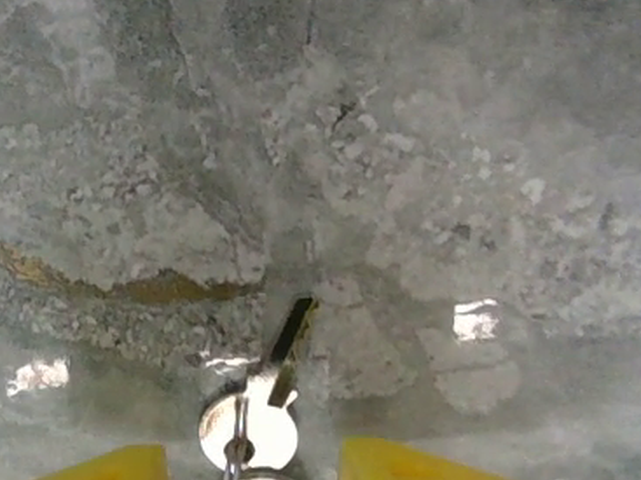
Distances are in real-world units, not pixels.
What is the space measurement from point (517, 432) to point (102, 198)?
0.226 ft

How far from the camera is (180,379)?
97 millimetres

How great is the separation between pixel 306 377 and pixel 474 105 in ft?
0.143

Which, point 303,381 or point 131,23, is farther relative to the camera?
point 303,381

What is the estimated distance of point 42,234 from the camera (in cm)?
8.7

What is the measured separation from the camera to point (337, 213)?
0.089m

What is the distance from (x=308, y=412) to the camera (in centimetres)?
10.1

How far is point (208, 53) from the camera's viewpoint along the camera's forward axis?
0.080 metres

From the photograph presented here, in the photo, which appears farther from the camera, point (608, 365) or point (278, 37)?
point (608, 365)

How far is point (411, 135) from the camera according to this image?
0.282 ft

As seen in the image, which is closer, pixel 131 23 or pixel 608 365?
pixel 131 23

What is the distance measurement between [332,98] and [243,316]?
0.105ft

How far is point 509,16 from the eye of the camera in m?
0.081

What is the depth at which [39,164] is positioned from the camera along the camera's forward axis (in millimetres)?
83

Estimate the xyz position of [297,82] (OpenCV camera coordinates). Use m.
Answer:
(-0.003, -0.019, 0.082)

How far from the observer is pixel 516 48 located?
0.272 feet

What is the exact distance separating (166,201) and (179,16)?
0.023m

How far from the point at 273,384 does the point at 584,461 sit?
0.049m

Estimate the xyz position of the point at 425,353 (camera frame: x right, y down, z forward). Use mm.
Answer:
(14, 16, 98)

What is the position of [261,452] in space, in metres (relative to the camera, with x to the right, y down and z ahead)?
(-0.009, 0.031, 0.101)

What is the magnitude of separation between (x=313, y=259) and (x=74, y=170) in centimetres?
3.3
